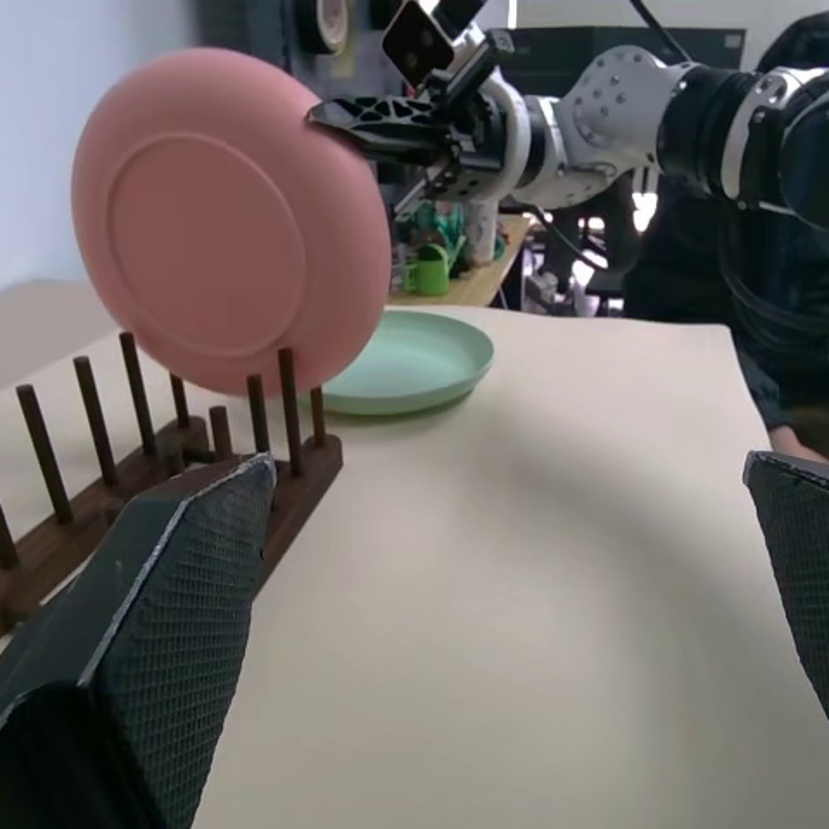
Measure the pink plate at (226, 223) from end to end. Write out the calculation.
True size ≈ 17.8 cm
Edge pixels: (120, 83), (339, 371)
Size in pixels = √((339 − 120)² + (371 − 83)²) = 362 px
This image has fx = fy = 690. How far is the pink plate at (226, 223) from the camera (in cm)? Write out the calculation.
Distance = focal length × true size / size in pixels = 690 × 17.8 / 362 = 33.9 cm
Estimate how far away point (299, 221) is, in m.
0.339
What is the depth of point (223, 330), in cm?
37.6
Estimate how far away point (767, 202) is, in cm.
35.1
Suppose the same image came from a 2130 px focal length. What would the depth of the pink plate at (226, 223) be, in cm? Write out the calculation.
Distance = focal length × true size / size in pixels = 2130 × 17.8 / 362 = 104.7 cm
